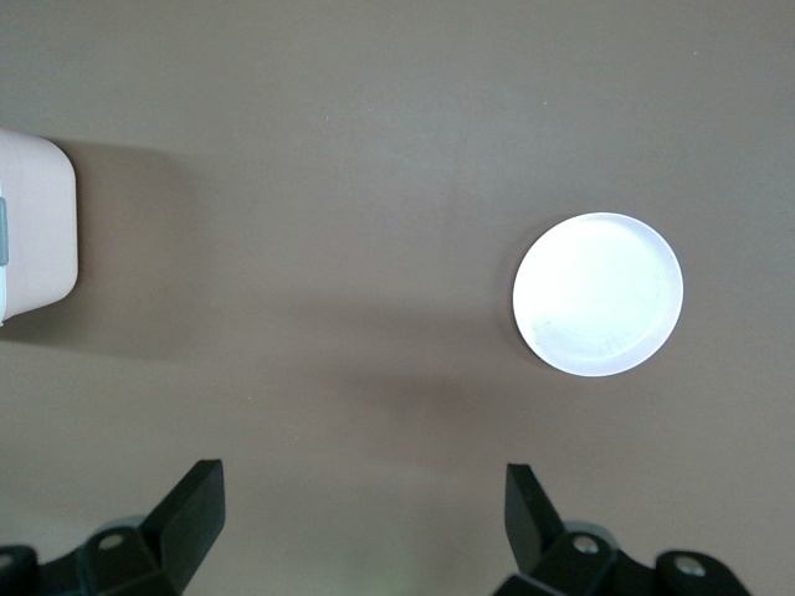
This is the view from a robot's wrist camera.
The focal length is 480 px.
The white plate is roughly 187 mm across.
